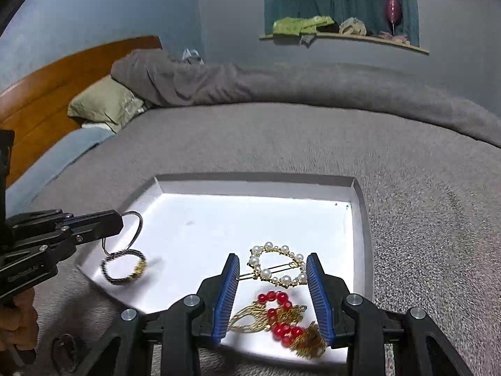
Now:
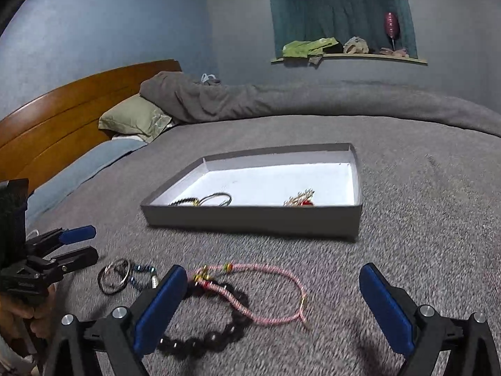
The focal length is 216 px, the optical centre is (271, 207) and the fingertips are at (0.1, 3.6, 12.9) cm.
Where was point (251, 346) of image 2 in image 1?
out of view
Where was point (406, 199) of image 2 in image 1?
[423, 281]
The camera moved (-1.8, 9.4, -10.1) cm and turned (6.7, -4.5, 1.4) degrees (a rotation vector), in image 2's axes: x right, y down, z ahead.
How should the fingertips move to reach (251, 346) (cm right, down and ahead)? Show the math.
In image 1: out of view, so can't triangulate
Depth by eye ≈ 12.2 cm
Right of the camera ≈ -1.3 cm
Down from the camera ≈ 9.2 cm
From the fingertips = (right, down, depth) - fingertips = (-1.3, 9.2, 12.2) - (0.1, 3.6, 12.9) = (-1.4, 5.6, -0.7) cm
Between the fingers? no
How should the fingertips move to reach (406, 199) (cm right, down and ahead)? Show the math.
In image 1: (423, 281)
Lens distortion: too large to triangulate
Depth by eye ≈ 23.4 cm
Right of the camera ≈ 17.2 cm
Down from the camera ≈ -1.1 cm
From the fingertips = (right, down, depth) - fingertips = (17.2, -1.1, 23.4) - (0.1, 3.6, 12.9) = (17.1, -4.7, 10.5) cm
Between the fingers? no
